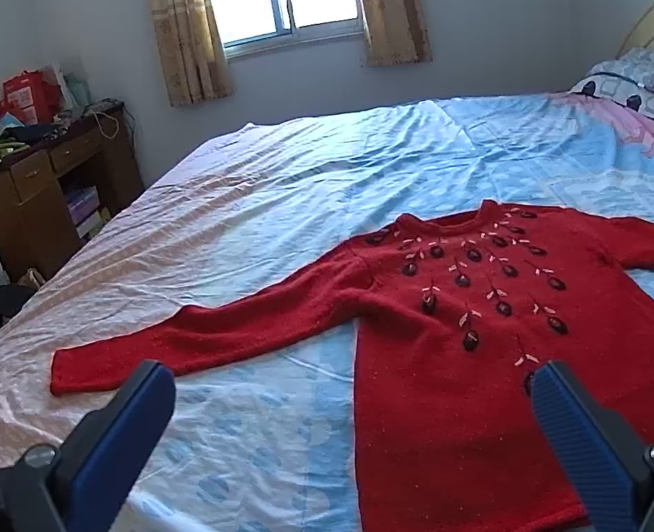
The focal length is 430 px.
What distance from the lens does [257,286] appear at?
23.47 inches

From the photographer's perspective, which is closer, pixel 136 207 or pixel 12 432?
pixel 12 432

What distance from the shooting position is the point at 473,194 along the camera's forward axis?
2.374 ft

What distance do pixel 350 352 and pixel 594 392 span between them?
25.2 centimetres

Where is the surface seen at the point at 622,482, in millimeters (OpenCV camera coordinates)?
(55, 42, 60)

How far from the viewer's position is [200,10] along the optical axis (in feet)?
6.60

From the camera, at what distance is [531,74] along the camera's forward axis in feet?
6.86

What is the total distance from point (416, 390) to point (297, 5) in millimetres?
2384

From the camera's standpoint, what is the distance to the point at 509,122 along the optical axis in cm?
113.1

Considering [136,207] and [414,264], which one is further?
[136,207]

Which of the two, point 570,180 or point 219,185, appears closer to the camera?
point 570,180

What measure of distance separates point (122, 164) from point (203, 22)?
3.173 ft

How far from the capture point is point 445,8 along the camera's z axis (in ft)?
6.50

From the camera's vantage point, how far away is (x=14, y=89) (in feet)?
5.89

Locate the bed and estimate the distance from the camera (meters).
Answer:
(292, 155), 1.118 meters

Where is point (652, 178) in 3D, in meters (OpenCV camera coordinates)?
(0.649, -0.168, 0.665)

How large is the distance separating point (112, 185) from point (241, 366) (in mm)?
2205

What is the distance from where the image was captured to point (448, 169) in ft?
2.81
